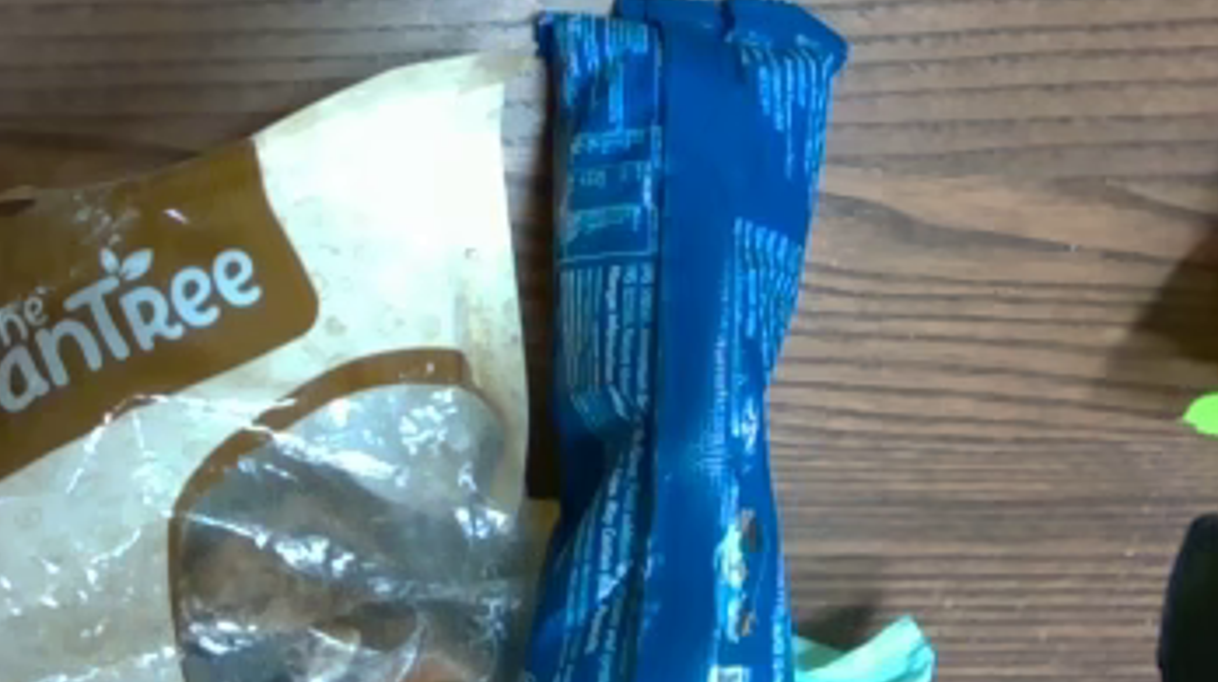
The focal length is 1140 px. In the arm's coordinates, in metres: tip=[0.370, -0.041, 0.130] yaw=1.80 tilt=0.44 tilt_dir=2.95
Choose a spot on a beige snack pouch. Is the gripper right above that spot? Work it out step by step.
Beige snack pouch: pixel (169, 368)
Spot straight below the gripper: (428, 335)
Gap right in the image ≈ -0.044 m
Gap up in the image ≈ -0.002 m
Image right, in the arm's axes = (cos(yaw), sin(yaw)) = (cos(1.80), sin(1.80)) = (-0.227, 0.974)
Image up, in the arm's axes = (-sin(yaw), cos(yaw)) = (-0.974, -0.227)
Move = gap right × image right + gap up × image up = -0.044 × (-0.227, 0.974) + (-0.002) × (-0.974, -0.227) = (0.012, -0.042) m
New position = tip + move = (0.370, -0.041) + (0.012, -0.042) = (0.382, -0.083) m
Length of the move = √(0.012² + (-0.042)²) = 0.044 m
Lined up (within 0.02 m)? 0.044 ≥ 0.02, so no
